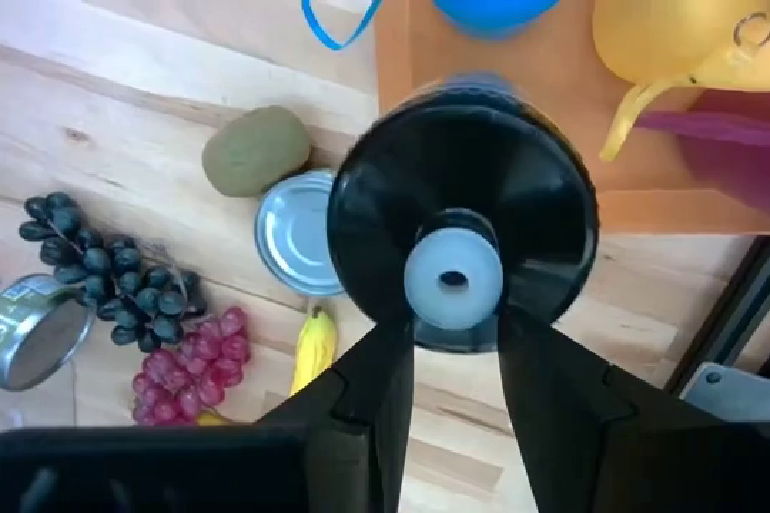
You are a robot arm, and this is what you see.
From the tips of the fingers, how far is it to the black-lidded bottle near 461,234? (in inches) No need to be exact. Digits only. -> 1
